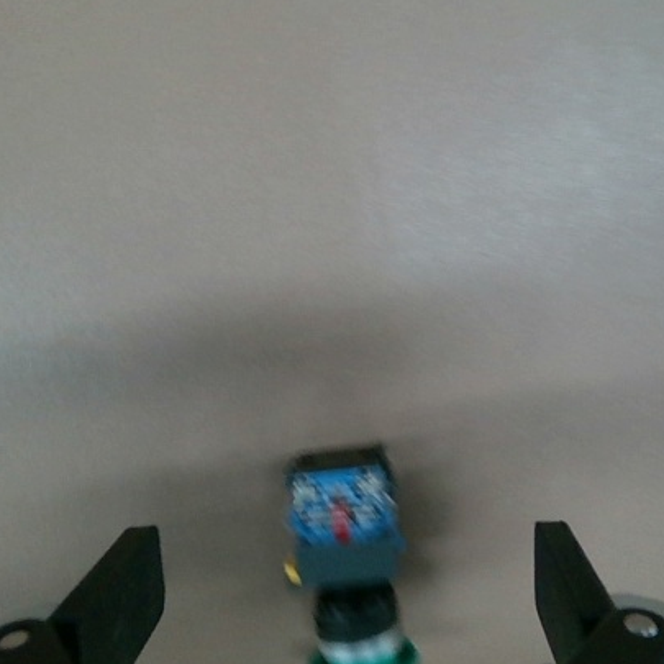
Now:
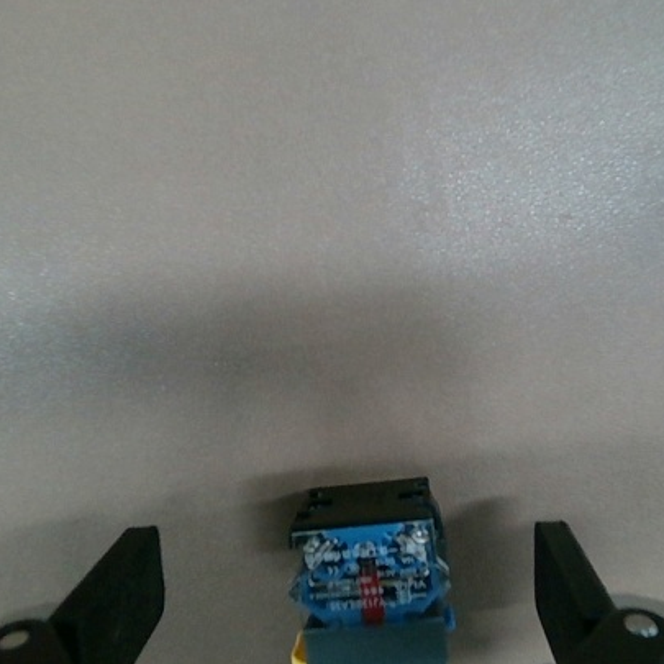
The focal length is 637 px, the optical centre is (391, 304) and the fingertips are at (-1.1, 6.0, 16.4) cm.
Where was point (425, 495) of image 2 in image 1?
[380, 455]
